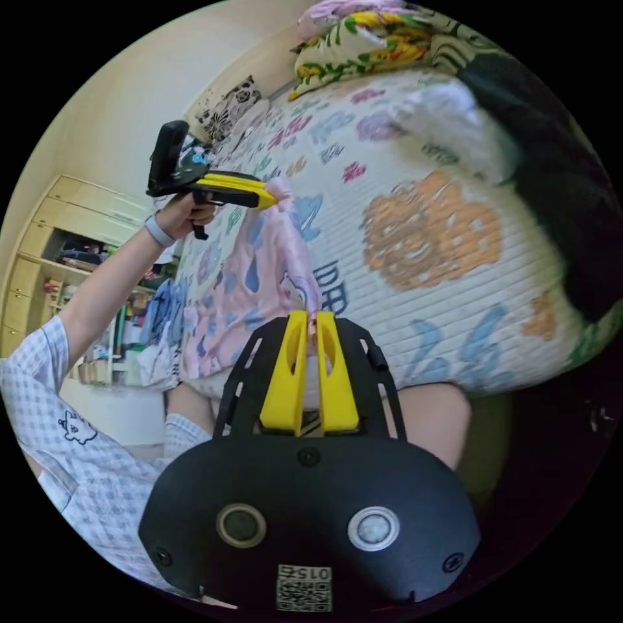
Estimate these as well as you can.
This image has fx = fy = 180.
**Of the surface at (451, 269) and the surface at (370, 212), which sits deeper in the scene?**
the surface at (370, 212)

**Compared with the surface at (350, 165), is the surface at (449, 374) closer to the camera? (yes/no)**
yes

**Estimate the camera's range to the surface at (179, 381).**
around 50.1 centimeters

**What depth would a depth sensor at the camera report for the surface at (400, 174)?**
around 19.6 centimeters

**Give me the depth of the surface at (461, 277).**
around 14.6 centimeters

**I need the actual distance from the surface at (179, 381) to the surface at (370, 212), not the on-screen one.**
around 70.3 centimeters

